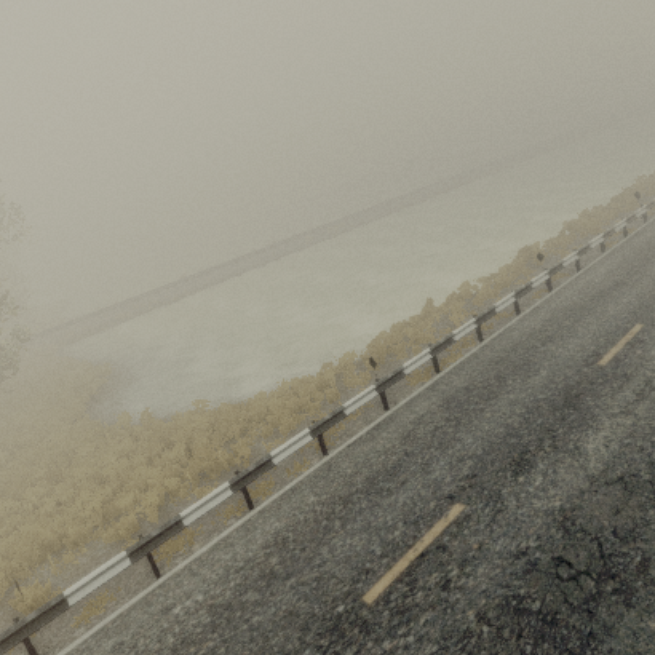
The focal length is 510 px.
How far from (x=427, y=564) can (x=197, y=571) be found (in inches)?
163

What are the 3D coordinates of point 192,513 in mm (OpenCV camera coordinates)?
(-2485, 3390, 9967)

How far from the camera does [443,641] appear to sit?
22.0 feet

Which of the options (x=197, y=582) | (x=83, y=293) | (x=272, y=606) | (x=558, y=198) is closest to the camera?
(x=272, y=606)

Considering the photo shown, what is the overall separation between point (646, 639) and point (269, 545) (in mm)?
5735

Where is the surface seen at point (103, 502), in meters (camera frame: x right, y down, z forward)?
(-5.46, 4.19, 13.16)

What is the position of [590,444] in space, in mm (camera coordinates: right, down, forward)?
(4632, 2021, 9111)

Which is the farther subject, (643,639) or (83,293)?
(83,293)

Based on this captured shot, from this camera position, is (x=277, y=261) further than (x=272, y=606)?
Yes

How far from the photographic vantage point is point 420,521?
8.70m

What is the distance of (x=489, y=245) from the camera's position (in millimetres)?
28418

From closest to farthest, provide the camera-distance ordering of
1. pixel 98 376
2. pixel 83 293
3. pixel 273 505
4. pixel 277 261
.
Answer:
pixel 273 505, pixel 98 376, pixel 277 261, pixel 83 293

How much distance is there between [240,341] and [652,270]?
17078mm

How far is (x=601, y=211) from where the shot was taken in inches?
934

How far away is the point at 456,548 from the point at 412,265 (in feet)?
74.2

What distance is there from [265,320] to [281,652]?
2054 centimetres

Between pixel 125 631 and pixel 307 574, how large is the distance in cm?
302

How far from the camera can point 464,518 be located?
845 cm

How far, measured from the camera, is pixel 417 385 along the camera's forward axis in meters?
13.8

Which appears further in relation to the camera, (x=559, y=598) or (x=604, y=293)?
(x=604, y=293)

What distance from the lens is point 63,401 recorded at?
21.5 m
